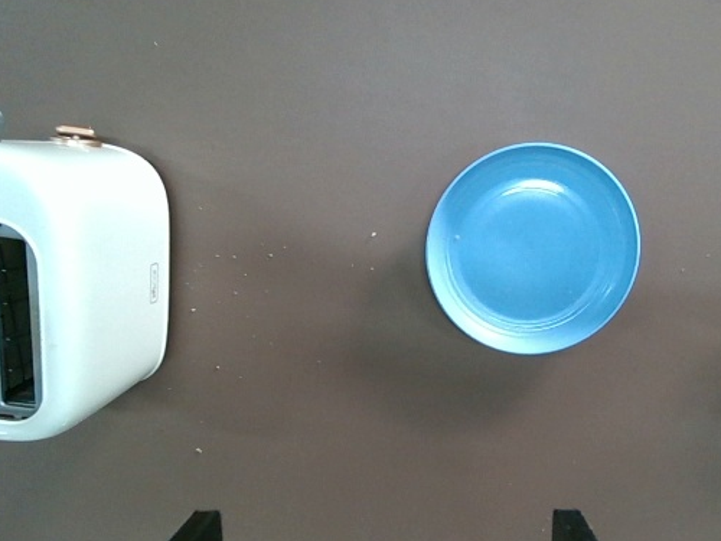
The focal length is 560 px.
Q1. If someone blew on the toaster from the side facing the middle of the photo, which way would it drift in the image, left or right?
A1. Left.

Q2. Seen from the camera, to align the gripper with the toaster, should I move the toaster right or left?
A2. Right.

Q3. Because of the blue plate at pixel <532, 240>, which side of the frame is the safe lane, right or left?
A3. Left.

